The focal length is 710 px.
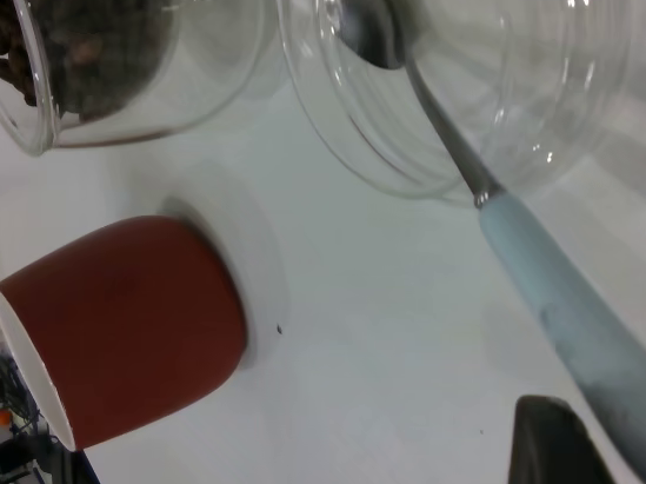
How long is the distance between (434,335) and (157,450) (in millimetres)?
407

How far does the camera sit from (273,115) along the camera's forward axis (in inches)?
9.92

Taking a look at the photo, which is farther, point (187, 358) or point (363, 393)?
point (187, 358)

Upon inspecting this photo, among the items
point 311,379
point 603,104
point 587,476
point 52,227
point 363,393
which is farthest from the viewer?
point 52,227

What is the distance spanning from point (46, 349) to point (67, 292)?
0.025 m

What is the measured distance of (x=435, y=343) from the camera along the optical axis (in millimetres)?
227

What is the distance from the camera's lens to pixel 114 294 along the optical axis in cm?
29.8

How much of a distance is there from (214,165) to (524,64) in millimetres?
166

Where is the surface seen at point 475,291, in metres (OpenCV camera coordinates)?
(0.043, 0.014, 0.203)

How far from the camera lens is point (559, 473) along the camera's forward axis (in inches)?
3.78

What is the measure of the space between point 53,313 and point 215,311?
0.219ft

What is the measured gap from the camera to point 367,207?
8.99 inches

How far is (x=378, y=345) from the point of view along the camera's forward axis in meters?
0.254

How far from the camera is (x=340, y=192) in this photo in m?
0.237

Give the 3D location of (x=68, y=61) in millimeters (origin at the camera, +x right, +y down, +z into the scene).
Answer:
(-66, -47, 190)

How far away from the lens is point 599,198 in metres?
0.160

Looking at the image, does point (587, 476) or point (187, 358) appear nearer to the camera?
point (587, 476)

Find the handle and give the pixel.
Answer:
(588, 329)
